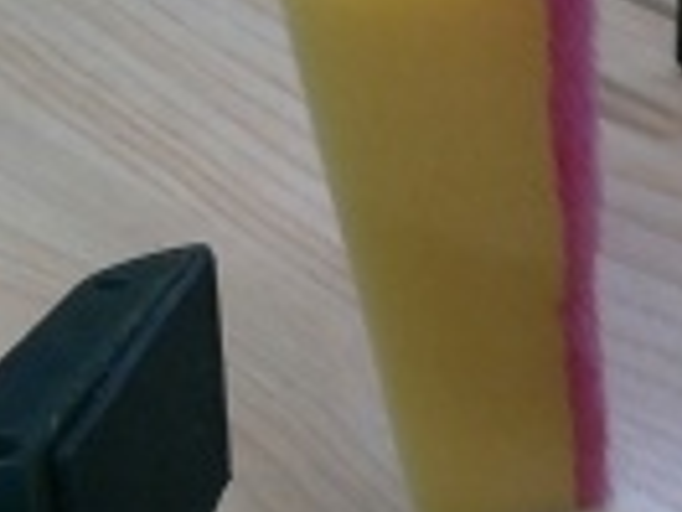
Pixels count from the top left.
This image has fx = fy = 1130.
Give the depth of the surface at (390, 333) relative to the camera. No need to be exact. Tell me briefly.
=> The surface at (390, 333) sits about 14 cm away.
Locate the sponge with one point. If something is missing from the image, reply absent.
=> (441, 106)
